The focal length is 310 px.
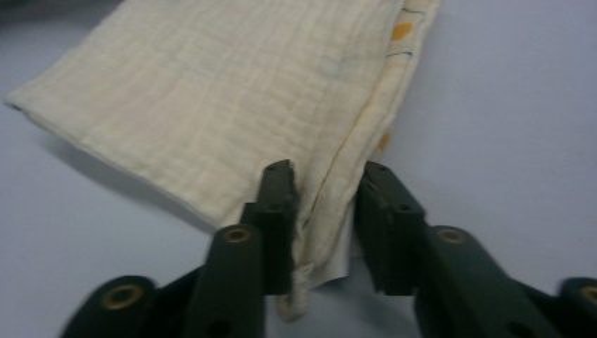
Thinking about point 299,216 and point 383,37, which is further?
point 383,37

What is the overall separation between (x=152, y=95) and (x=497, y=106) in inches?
6.33

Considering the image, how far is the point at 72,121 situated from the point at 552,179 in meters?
0.200

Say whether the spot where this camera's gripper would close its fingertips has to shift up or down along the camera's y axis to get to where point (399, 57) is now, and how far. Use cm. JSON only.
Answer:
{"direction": "up", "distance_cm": 4.8}

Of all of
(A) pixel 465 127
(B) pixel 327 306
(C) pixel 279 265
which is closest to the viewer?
(C) pixel 279 265

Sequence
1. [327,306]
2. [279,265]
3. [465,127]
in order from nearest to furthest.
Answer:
[279,265] < [327,306] < [465,127]

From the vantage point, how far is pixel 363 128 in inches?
3.84

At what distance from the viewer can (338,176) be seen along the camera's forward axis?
0.094 metres

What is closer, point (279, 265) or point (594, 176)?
point (279, 265)

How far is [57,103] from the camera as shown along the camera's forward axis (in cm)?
13.3

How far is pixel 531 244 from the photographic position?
4.58 inches

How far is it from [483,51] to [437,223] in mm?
92

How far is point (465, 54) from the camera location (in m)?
0.151

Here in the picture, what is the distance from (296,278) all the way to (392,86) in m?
0.070

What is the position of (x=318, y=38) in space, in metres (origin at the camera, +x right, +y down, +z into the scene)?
(0.010, -0.064, 0.150)

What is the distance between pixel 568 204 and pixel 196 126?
0.512 feet

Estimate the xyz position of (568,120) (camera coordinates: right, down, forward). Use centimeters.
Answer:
(11.9, -2.1, 13.4)

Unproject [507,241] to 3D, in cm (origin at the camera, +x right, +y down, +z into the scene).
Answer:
(8.1, 2.8, 11.8)

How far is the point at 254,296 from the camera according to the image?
0.054m

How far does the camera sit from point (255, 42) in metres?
0.161

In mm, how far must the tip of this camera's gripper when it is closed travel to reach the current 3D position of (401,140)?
49

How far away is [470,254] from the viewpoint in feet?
0.206

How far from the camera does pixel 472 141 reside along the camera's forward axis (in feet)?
0.440

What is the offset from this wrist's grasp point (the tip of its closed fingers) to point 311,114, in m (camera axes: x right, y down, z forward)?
(-0.003, -0.029, 0.016)

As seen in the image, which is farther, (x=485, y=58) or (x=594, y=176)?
(x=485, y=58)

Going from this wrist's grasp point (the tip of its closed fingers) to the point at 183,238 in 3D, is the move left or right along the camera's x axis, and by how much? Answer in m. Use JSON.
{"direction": "left", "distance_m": 0.055}

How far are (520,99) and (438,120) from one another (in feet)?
0.128
